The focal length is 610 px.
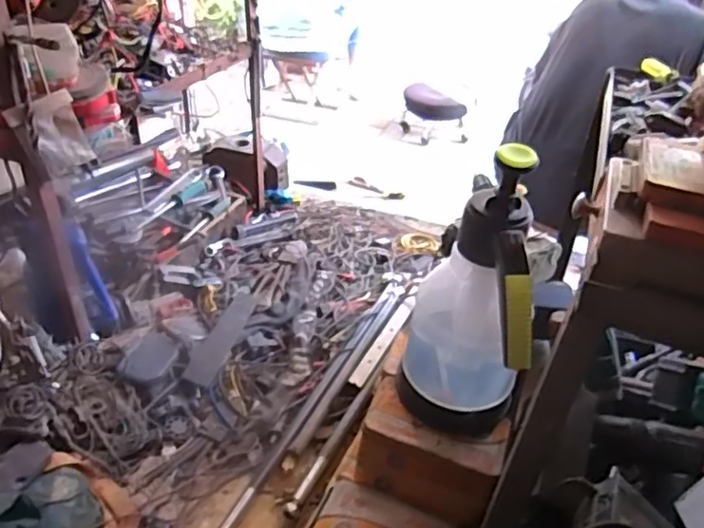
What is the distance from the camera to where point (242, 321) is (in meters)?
1.11

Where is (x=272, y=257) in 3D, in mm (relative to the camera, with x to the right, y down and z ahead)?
(-166, -13, 1262)

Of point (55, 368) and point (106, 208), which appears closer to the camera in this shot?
point (55, 368)

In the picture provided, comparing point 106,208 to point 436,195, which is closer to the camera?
point 106,208

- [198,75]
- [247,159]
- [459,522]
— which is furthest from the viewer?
[247,159]

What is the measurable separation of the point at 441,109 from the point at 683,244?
7.112ft

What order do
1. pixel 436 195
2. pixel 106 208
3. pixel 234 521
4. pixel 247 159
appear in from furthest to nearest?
pixel 436 195
pixel 247 159
pixel 106 208
pixel 234 521

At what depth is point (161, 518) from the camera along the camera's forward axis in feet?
2.68

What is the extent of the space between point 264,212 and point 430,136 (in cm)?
131.2

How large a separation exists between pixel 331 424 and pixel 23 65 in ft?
2.15

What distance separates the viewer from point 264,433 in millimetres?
937

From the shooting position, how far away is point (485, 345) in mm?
682

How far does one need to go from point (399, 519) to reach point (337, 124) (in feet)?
7.48

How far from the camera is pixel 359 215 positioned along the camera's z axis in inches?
58.35

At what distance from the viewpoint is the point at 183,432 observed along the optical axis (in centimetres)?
92.4

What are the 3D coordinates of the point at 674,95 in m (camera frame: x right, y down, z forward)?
(0.388, -0.203, 0.740)

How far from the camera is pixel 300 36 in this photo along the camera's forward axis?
2.49m

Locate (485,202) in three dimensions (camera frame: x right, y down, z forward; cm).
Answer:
(13.3, -6.1, 61.0)

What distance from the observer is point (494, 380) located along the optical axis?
0.72 meters

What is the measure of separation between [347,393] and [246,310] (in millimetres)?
260

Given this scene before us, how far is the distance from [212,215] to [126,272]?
0.768 feet

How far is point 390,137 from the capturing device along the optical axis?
8.537 ft
